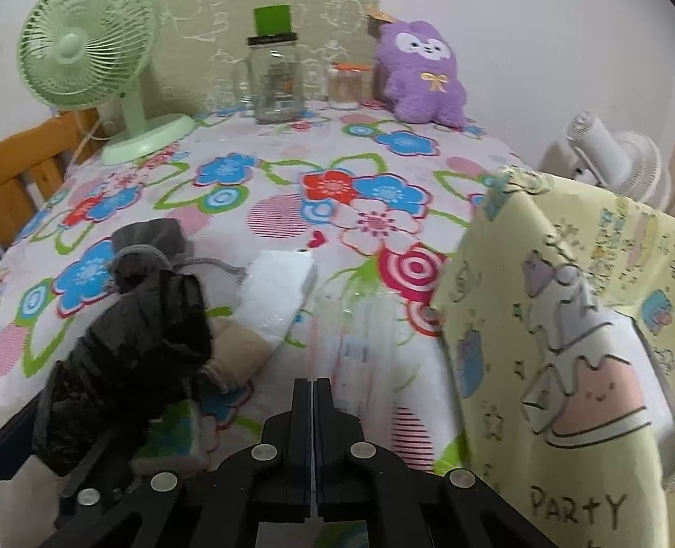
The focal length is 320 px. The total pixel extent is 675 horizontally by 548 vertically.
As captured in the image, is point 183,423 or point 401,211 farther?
point 401,211

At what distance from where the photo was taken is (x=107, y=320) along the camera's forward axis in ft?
0.31

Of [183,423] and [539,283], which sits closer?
[539,283]

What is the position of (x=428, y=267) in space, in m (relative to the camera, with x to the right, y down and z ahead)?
(0.061, -0.005, 0.208)

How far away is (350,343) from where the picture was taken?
0.16 m

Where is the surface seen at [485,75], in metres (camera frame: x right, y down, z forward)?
(0.308, -0.412, 0.504)

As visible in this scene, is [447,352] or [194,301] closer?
[194,301]

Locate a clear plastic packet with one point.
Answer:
[352, 332]

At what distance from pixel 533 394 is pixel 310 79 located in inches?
23.25

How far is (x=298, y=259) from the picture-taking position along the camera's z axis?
0.637ft

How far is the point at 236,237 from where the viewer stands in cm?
23.0

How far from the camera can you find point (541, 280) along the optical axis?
77mm

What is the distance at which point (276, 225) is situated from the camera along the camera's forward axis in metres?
0.24

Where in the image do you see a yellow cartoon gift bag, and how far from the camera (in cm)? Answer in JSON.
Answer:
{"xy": [568, 342], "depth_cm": 6.4}

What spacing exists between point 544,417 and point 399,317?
0.11 meters

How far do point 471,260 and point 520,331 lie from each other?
44 mm

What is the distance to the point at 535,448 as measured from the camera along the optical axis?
0.226 feet

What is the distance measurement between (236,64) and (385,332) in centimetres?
54.6

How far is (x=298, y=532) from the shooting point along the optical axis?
97 millimetres

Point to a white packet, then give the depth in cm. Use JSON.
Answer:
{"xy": [278, 286], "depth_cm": 18.0}
